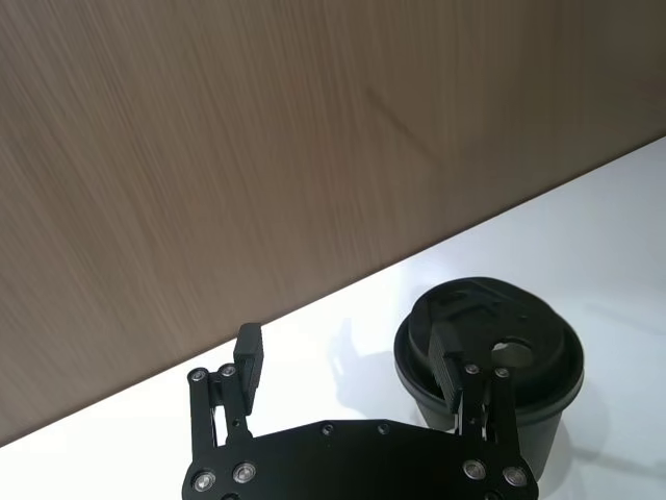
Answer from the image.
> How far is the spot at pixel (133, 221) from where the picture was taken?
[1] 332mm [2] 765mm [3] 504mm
1
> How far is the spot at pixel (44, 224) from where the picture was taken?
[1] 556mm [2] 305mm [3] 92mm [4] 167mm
2
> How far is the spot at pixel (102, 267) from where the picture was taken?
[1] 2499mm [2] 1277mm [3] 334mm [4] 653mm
3
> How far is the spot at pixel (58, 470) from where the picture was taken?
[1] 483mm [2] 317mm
2
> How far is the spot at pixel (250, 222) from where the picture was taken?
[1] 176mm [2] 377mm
2
